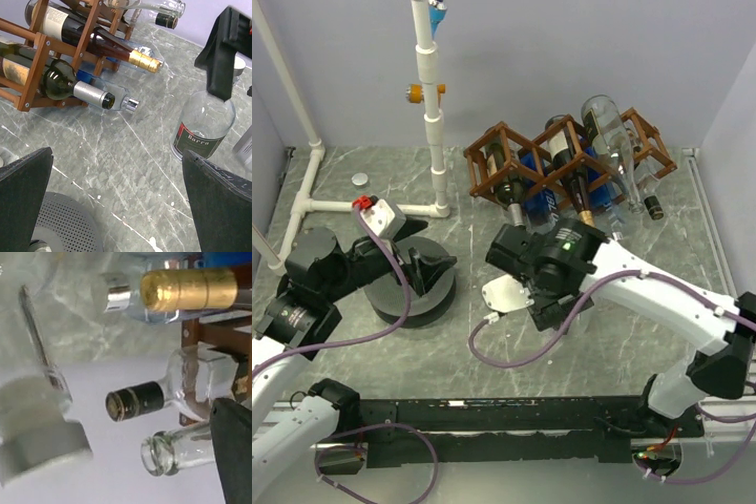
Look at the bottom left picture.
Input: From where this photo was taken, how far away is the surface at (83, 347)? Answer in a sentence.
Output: The surface at (83, 347) sits 25.9 in from the camera.
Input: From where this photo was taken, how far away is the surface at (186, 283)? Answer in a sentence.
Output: The surface at (186, 283) sits 12.8 in from the camera.
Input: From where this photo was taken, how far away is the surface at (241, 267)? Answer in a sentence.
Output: The surface at (241, 267) sits 13.8 in from the camera.
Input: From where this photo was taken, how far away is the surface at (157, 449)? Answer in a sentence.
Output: The surface at (157, 449) sits 14.0 in from the camera.
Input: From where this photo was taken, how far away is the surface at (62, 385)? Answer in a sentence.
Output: The surface at (62, 385) sits 6.7 in from the camera.
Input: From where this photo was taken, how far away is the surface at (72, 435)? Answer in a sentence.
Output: The surface at (72, 435) sits 6.2 in from the camera.
